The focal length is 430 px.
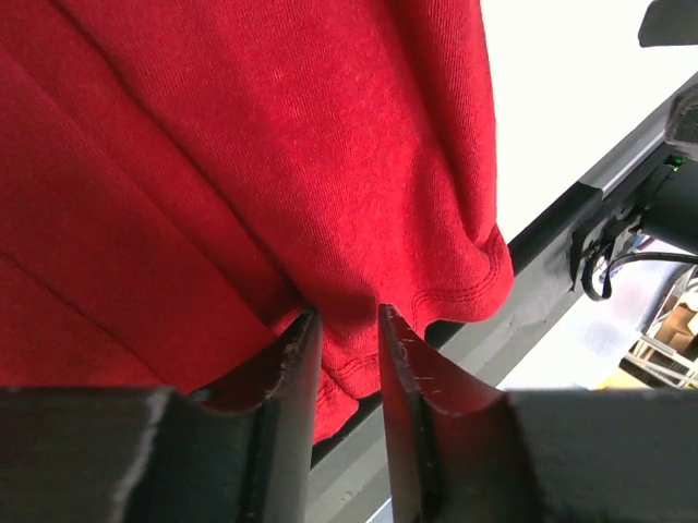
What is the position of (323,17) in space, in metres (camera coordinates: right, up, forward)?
(-0.007, 0.058, 0.103)

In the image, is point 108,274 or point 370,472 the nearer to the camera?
point 108,274

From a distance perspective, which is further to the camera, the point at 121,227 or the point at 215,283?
the point at 215,283

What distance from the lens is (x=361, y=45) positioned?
0.115 meters

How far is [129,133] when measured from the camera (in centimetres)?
9.2

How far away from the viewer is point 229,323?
127mm

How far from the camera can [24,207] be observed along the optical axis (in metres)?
0.084

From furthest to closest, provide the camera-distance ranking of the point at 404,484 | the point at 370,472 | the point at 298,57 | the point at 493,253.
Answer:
1. the point at 370,472
2. the point at 493,253
3. the point at 298,57
4. the point at 404,484

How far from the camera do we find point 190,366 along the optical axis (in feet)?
0.408

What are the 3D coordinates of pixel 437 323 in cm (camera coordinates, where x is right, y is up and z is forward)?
(4.9, -3.8, 24.5)

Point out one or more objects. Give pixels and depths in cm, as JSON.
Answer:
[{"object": "t-shirt", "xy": [273, 131], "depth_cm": 10.8}]

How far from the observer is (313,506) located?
23.8 centimetres

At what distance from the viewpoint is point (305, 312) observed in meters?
0.134

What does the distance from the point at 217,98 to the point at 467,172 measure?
9.3 cm

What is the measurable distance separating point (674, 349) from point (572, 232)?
3.498m

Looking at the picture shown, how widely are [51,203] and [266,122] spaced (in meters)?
0.050

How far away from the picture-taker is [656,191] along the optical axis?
310 millimetres

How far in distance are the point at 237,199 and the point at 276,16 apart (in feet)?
0.145
